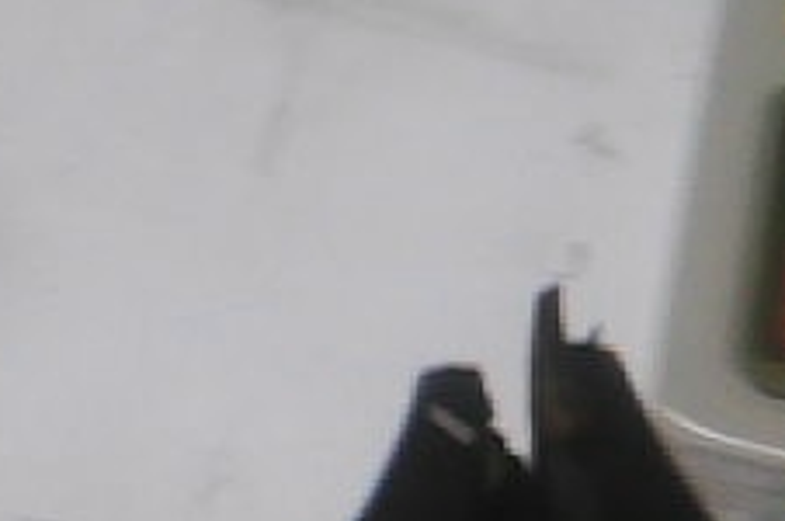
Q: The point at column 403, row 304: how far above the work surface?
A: approx. 0 millimeters
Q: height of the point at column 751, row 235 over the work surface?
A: approx. 53 millimeters
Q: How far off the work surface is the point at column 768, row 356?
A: approx. 54 millimeters
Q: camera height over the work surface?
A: approx. 307 millimeters
